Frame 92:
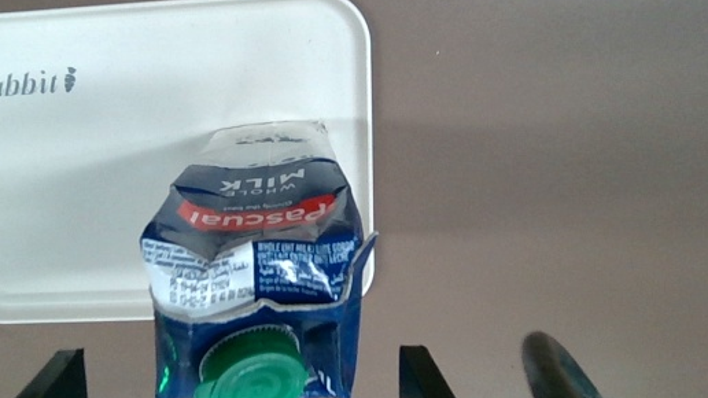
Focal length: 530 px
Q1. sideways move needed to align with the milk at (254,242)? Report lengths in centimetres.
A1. right by 0.3

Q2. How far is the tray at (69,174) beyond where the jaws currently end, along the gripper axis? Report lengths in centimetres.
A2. 19.9

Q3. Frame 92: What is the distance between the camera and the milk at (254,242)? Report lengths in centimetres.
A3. 18.4

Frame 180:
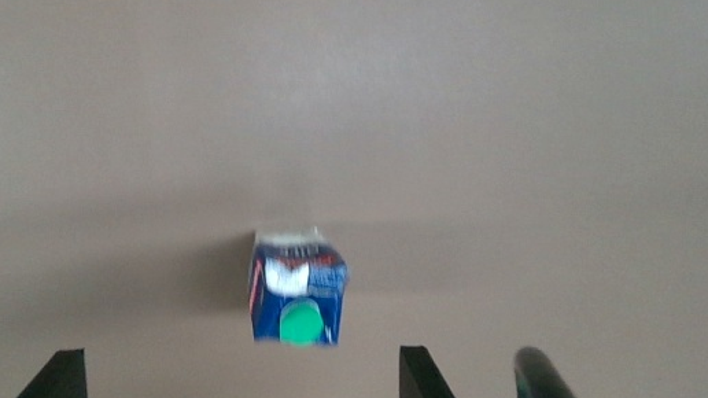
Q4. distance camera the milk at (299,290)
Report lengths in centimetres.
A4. 40.5

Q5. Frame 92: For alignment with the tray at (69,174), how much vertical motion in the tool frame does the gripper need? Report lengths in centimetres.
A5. up by 2.9

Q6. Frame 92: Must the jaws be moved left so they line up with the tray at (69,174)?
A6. yes

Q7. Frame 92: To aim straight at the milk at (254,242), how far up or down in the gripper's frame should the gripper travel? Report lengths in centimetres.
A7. up by 3.0

